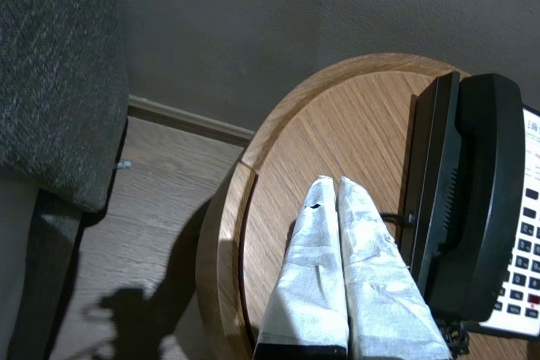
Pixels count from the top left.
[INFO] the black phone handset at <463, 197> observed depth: 11.1in
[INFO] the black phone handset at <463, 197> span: 7.6in
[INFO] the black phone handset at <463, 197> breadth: 3.5in
